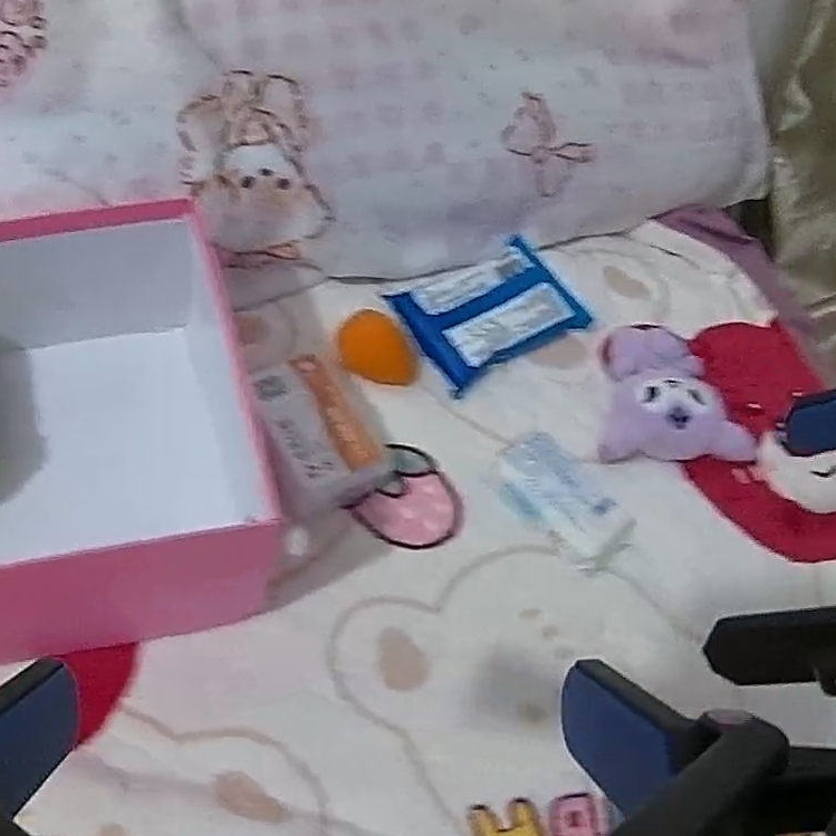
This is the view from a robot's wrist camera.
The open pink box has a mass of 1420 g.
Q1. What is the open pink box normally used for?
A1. Storing or carrying items

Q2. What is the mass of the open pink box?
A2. 1420 g

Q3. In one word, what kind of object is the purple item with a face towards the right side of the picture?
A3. Toy

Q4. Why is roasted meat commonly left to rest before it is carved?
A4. Resting helps the meat retain its juices when it is cut.

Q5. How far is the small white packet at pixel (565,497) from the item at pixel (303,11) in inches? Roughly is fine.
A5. 13

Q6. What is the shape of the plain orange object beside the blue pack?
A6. It is rounded, somewhat like an egg.

